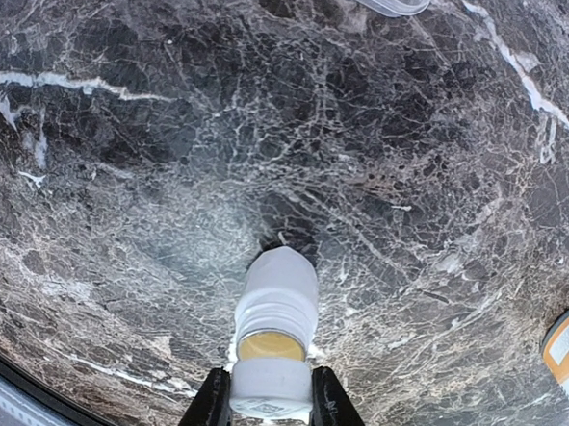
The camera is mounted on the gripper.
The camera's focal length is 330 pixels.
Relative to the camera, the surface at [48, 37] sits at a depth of 99 millimetres.
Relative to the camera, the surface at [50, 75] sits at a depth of 106 millimetres.
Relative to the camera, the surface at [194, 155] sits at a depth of 120 millimetres.
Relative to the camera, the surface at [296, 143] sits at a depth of 119 millimetres.
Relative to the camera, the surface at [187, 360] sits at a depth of 164 millimetres.
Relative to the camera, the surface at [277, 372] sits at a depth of 82 millimetres.
